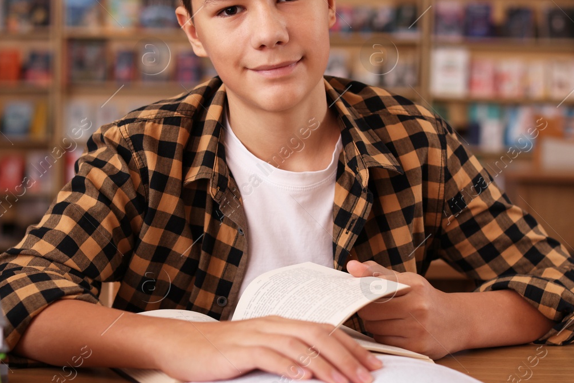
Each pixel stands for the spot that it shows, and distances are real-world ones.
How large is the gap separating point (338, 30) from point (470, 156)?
13.9 ft

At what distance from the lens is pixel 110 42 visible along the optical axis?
552 centimetres

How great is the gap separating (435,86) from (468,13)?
581mm

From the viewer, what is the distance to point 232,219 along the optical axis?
124cm

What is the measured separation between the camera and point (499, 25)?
560 centimetres

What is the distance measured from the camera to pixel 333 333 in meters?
0.80

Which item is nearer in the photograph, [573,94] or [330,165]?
[330,165]

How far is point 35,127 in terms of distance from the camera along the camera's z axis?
18.2 ft

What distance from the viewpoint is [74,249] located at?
1113 millimetres

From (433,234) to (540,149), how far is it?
297cm

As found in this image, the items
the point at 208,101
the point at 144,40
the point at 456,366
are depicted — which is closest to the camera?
the point at 456,366

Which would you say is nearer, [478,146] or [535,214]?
[535,214]

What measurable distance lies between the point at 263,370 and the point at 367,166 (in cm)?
54

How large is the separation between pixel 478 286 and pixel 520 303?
0.87 feet

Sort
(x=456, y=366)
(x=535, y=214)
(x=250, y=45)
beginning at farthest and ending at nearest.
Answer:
1. (x=535, y=214)
2. (x=250, y=45)
3. (x=456, y=366)

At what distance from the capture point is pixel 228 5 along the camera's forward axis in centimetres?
119

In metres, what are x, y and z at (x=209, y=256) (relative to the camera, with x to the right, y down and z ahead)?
(-0.12, 0.10, 1.25)

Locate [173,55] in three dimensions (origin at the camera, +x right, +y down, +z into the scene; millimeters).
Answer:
(-814, -973, 5556)

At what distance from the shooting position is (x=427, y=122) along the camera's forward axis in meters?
1.38

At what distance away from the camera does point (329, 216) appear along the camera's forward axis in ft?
4.26

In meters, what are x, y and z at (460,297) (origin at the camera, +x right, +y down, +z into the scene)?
(0.23, 0.14, 1.05)

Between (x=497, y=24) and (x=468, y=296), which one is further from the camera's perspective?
(x=497, y=24)

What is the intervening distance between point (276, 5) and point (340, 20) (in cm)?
438
